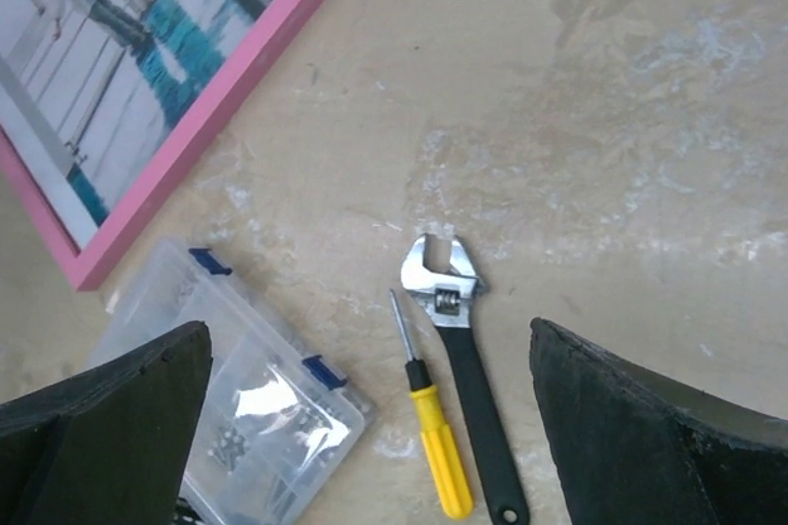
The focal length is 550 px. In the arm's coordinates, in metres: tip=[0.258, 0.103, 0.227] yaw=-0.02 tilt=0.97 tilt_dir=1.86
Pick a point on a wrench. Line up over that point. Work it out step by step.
Wrench: at (444, 293)
Spot straight below the gripper: (509, 308)
Gap right in the image: about -0.038 m
Gap up in the image: about 0.009 m
Image right, in the arm's axes = (cos(yaw), sin(yaw)) = (cos(-0.02), sin(-0.02)) = (1.000, -0.020)
Image up, in the arm's axes = (-sin(yaw), cos(yaw)) = (0.020, 1.000)
Move = gap right * image right + gap up * image up = -0.038 * (1.000, -0.020) + 0.009 * (0.020, 1.000) = (-0.038, 0.010) m
Goal = tip + move = (0.258, 0.103) + (-0.038, 0.010) = (0.220, 0.113) m
Distance to move = sqrt((-0.038)^2 + 0.010^2) = 0.039 m
Lined up before the move (within 0.02 m)? 0.039 >= 0.02, so no
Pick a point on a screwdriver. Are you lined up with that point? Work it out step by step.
Screwdriver: at (440, 448)
Spot straight below the gripper: (509, 308)
Gap right in the image: about -0.041 m
Gap up in the image: about -0.086 m
Image right, in the arm's axes = (cos(yaw), sin(yaw)) = (cos(-0.02), sin(-0.02)) = (1.000, -0.020)
Image up, in the arm's axes = (-sin(yaw), cos(yaw)) = (0.020, 1.000)
Move = gap right * image right + gap up * image up = -0.041 * (1.000, -0.020) + (-0.086) * (0.020, 1.000) = (-0.043, -0.085) m
Goal = tip + move = (0.258, 0.103) + (-0.043, -0.085) = (0.215, 0.018) m
Distance to move = sqrt((-0.043)^2 + (-0.085)^2) = 0.095 m
Lined up (within 0.02 m)? 0.095 >= 0.02, so no
